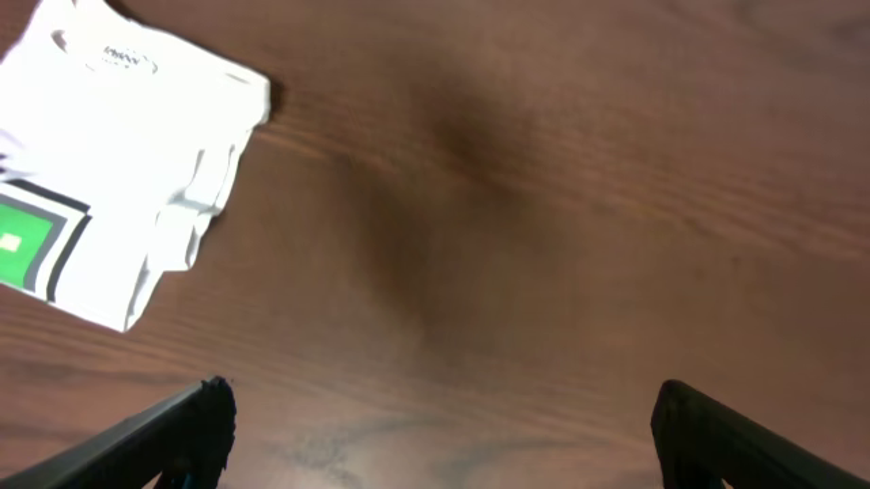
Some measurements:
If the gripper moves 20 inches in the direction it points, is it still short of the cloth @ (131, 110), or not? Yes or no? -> No.
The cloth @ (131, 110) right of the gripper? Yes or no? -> No.
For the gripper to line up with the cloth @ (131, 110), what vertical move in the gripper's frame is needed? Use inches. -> 0.8 inches up.
